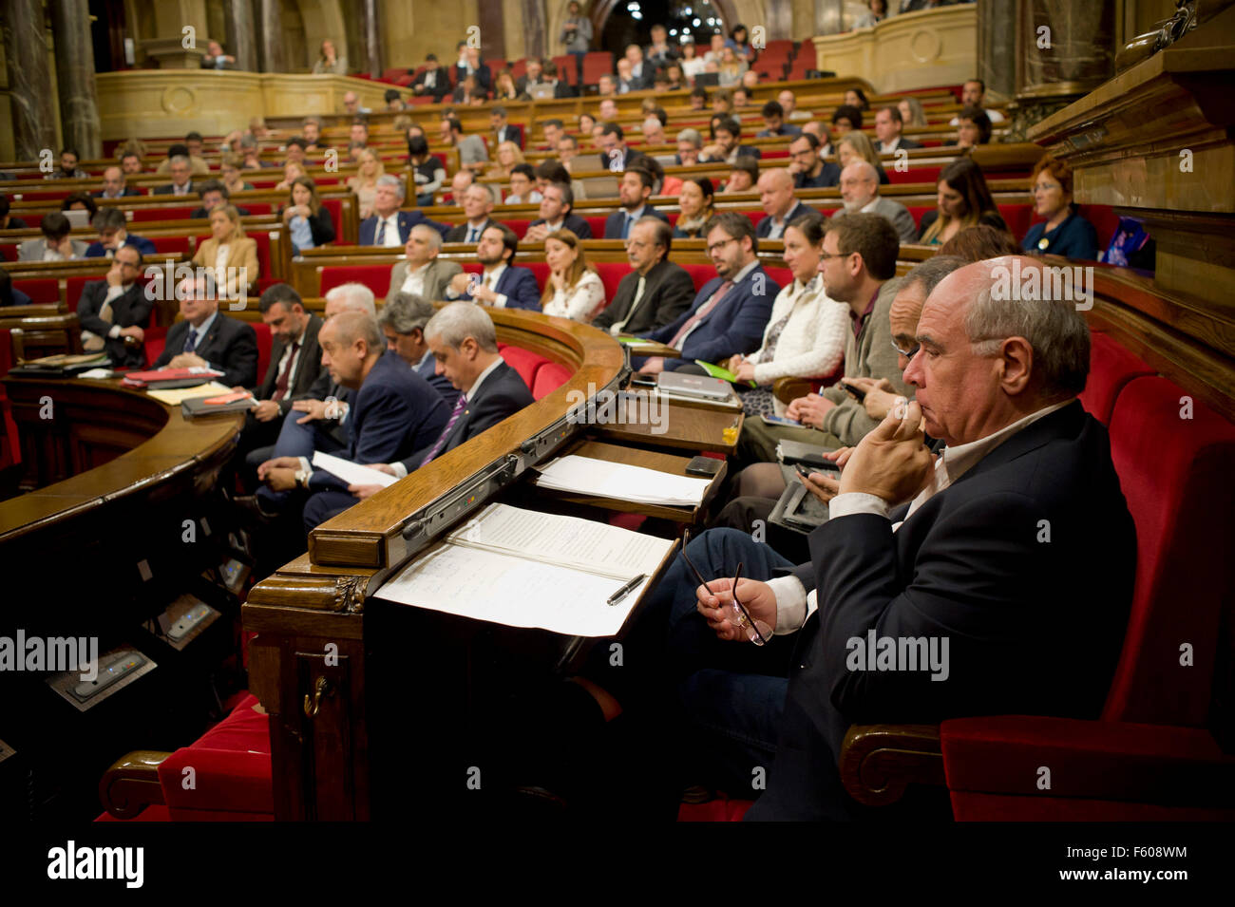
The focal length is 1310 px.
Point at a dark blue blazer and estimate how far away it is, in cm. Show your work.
Pixel: (962, 605)
Edges: (748, 816), (1118, 479)
Size in pixels = √((1118 - 748)² + (816 - 479)²) = 500 px
True size ≈ 85.4 cm
Depth = focal length × true size / size in pixels = 1310 × 85.4 / 500 = 223.7 cm
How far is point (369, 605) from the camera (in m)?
2.348
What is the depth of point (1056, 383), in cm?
231.7
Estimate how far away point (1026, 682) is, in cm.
222.9
